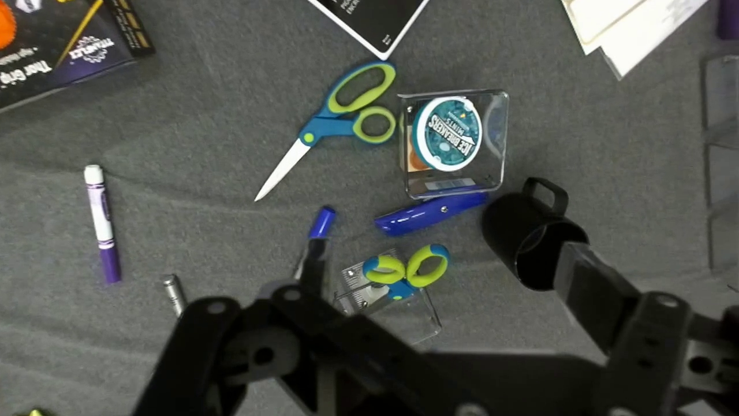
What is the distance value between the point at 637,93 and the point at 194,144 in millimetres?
510

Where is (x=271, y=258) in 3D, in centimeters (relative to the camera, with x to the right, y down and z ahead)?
(-11.8, 5.9, 51.4)

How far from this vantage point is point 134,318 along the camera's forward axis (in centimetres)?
51.8

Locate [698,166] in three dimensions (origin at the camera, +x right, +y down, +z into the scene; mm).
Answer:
(432, -57, 555)

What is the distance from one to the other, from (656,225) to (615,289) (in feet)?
1.82

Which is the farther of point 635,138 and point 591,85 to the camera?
point 635,138

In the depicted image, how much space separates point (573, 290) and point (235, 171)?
39.2cm

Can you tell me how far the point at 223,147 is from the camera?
0.46 m

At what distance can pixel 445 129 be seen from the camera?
17.07 inches

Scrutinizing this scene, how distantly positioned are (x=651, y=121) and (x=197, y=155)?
0.54 metres

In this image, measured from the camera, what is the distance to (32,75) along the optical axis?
0.36 meters

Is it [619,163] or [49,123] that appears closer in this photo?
[49,123]

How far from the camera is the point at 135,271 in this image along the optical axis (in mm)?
496

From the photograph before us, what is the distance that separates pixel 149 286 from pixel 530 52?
20.19 inches

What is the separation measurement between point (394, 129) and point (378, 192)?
76 mm

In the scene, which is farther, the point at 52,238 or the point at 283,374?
the point at 52,238

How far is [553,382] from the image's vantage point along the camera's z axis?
0.09 m

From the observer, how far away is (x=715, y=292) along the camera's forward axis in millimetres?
646

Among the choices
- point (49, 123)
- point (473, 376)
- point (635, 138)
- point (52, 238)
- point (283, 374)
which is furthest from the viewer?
point (635, 138)

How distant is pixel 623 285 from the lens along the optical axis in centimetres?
12.8

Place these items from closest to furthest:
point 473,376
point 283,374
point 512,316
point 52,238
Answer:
1. point 473,376
2. point 283,374
3. point 52,238
4. point 512,316

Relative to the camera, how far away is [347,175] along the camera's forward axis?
486mm

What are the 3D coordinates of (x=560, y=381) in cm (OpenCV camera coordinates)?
(4.0, 3.6, 8.8)
